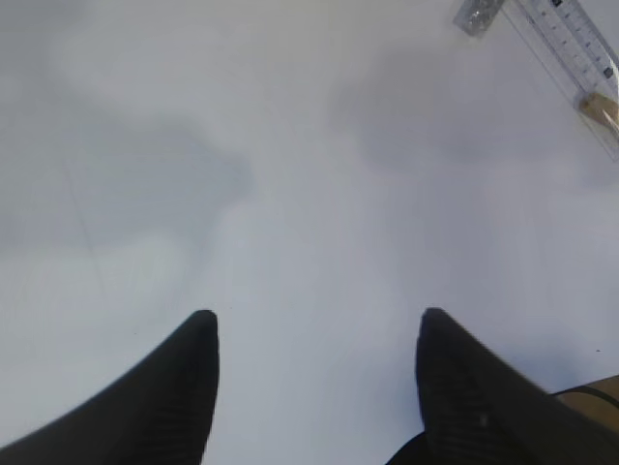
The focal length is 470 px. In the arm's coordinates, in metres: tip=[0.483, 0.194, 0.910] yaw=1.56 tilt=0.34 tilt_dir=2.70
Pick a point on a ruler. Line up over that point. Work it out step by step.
Ruler: at (555, 28)
Going straight down, the gripper lands at: (275, 256)
Gap right in the picture ≈ 0.164 m
Gap up in the picture ≈ 0.133 m
Picture right, in the arm's axes = (cos(yaw), sin(yaw)) = (cos(1.56), sin(1.56)) = (0.011, 1.000)
Picture up, in the arm's axes = (-sin(yaw), cos(yaw)) = (-1.000, 0.011)
Move = gap right × picture right + gap up × picture up = 0.164 × (0.011, 1.000) + 0.133 × (-1.000, 0.011) = (-0.131, 0.165) m
New position = tip + move = (0.483, 0.194) + (-0.131, 0.165) = (0.352, 0.359) m
Length of the move = √((-0.131)² + 0.165²) = 0.211 m
Lined up before the move (within 0.02 m)? 0.211 ≥ 0.02, so no
